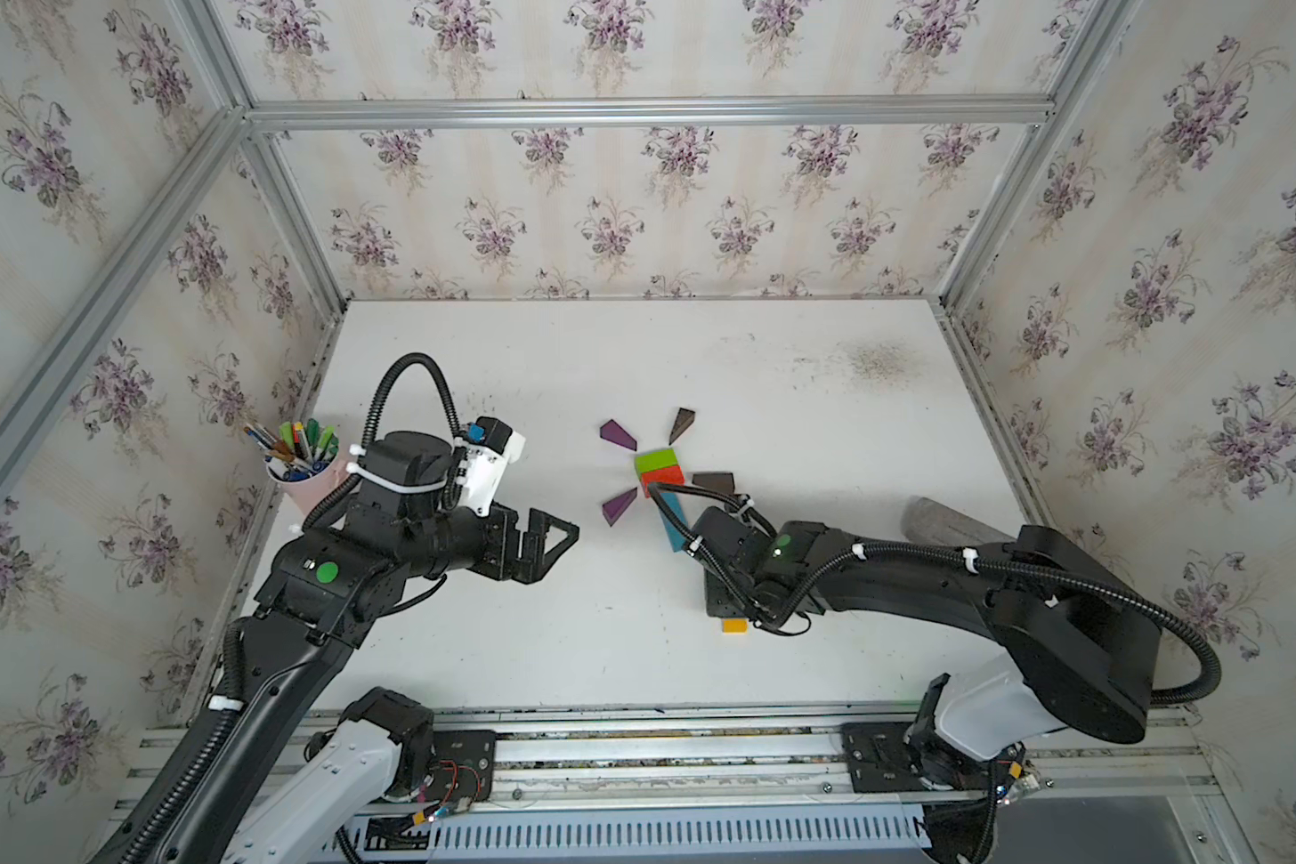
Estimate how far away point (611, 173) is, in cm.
107.3
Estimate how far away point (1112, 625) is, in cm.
45.8
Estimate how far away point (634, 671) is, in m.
0.81
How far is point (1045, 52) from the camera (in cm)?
92.8
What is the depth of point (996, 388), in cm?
116.0
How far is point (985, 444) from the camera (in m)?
1.04
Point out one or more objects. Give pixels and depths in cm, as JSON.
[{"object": "red rectangular block", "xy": [647, 462], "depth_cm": 100.5}, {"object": "green rectangular block", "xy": [656, 460], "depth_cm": 99.9}, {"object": "colourful pens bundle", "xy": [296, 450], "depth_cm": 90.2}]
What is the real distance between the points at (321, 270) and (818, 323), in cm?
91.6
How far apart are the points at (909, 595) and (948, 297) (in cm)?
88.2
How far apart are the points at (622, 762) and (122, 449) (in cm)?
68.2
